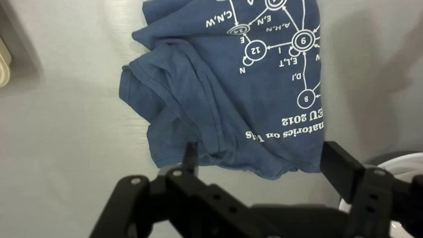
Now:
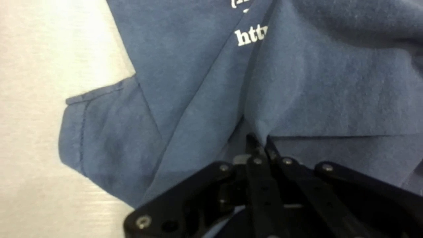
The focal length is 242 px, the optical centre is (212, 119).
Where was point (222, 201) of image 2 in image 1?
on the gripper
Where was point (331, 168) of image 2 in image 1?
on the gripper
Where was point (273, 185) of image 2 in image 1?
on the gripper
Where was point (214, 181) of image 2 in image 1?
on the gripper
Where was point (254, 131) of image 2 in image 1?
moved
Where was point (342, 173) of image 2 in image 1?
on the gripper
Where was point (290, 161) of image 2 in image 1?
on the gripper
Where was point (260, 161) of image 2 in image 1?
on the gripper
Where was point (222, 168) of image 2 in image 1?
on the gripper
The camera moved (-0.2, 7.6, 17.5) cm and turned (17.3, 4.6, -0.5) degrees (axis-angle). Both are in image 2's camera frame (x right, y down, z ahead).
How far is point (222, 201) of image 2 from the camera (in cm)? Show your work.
Same point in image 1: it moves with the camera, so can't triangulate
Depth by eye ~ 12.3 cm
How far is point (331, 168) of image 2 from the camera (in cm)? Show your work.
Same point in image 1: it moves with the camera, so can't triangulate
Depth by eye ~ 11.8 cm
